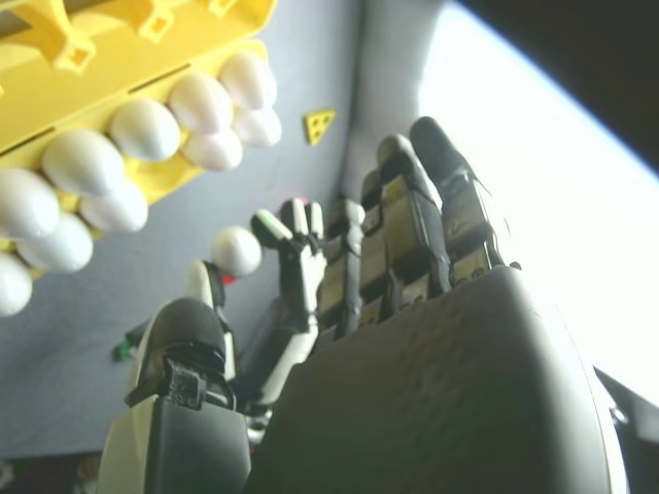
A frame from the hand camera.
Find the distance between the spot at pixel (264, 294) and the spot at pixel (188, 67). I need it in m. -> around 0.49 m
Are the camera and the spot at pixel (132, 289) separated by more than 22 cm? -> yes
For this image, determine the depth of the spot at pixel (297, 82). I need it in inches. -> around 15 in
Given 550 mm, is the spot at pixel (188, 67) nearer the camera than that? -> yes
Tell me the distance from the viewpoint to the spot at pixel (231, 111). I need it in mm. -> around 253 mm
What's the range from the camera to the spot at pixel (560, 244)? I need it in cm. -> around 45 cm
